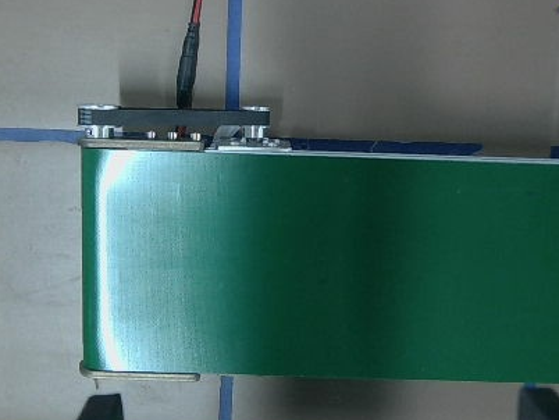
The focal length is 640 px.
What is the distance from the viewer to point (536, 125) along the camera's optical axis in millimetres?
480

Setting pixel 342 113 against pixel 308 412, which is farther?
pixel 308 412

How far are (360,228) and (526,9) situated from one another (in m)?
0.206

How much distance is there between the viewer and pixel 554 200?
1.369 feet

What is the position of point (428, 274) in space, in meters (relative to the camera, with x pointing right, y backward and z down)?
(0.097, -0.424, 0.042)

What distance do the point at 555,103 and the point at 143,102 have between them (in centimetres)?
30.3

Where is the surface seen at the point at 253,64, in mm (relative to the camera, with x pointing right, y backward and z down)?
(-19, -464, -106)

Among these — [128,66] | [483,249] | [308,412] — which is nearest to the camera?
[483,249]

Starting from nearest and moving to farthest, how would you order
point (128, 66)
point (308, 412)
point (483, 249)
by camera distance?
point (483, 249) < point (128, 66) < point (308, 412)

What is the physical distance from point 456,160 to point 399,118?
78 mm

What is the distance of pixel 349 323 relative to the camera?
1.406 ft

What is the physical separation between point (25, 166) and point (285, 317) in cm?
22.4

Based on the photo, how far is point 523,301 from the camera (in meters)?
0.430

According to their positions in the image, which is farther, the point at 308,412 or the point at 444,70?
the point at 308,412

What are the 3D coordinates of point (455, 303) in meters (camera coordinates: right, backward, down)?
(0.115, -0.429, 0.061)

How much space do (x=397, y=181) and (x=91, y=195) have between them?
195 mm

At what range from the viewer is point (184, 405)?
1.700ft

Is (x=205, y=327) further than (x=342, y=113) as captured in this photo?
No

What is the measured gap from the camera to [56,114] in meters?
0.468

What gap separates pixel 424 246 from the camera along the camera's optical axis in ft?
1.381

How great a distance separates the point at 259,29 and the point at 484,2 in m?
0.163

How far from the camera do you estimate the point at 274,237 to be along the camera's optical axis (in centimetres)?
41.7

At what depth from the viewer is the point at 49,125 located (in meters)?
0.470
